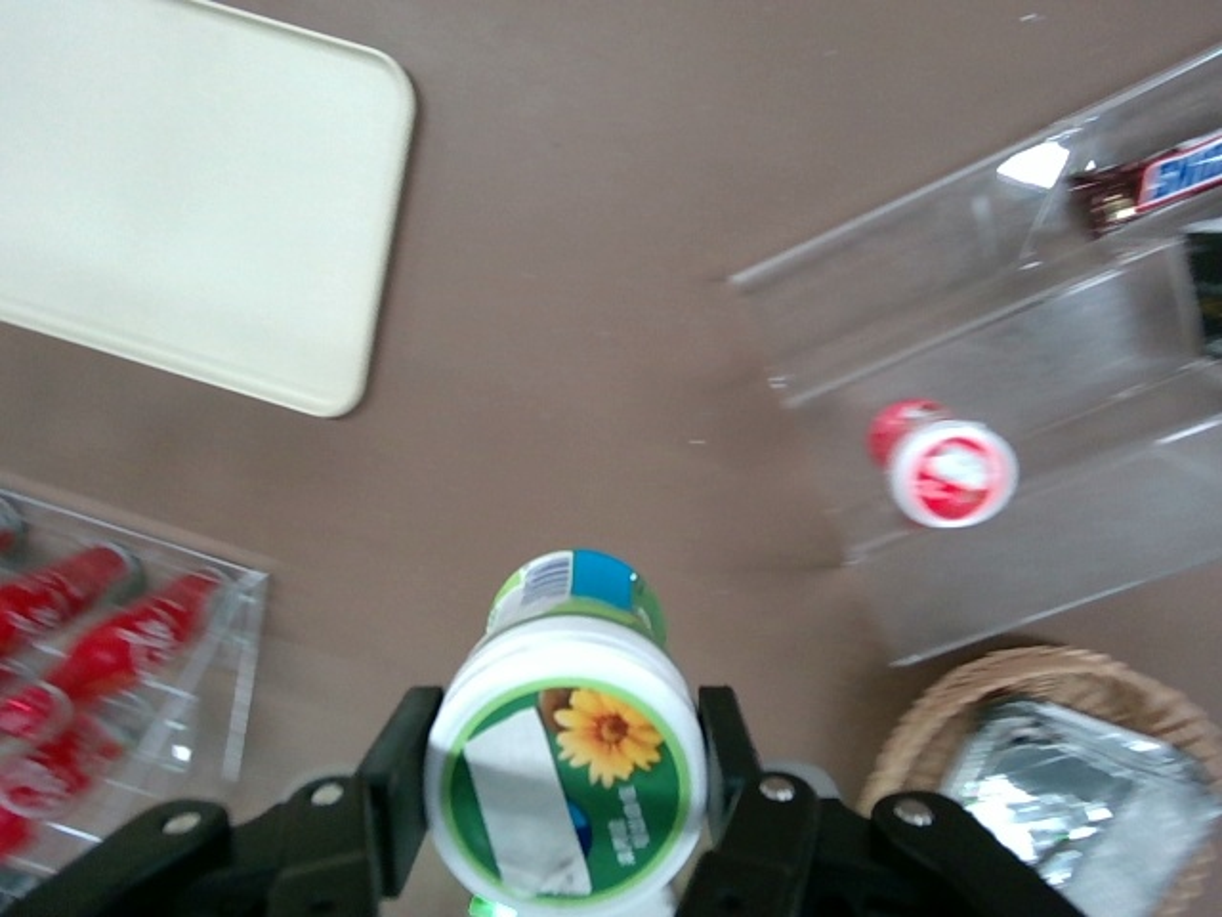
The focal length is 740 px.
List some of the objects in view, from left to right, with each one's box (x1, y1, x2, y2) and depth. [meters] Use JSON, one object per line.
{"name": "white tray", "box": [0, 0, 414, 416], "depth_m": 0.544}
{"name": "red bottle", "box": [0, 571, 225, 743], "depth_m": 0.494}
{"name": "red bottle", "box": [0, 544, 141, 655], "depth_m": 0.529}
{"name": "clear plastic tray", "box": [0, 491, 269, 907], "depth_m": 0.677}
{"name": "red bottle", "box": [0, 693, 153, 860], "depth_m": 0.444}
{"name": "red bottle", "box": [0, 499, 25, 554], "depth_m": 0.626}
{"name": "clear plastic tray", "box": [733, 50, 1222, 663], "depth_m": 0.510}
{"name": "wicker basket", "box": [859, 646, 1222, 917], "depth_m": 0.549}
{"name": "red white small container", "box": [869, 399, 1020, 527], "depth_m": 0.372}
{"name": "silver foil packet", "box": [941, 699, 1222, 917], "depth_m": 0.533}

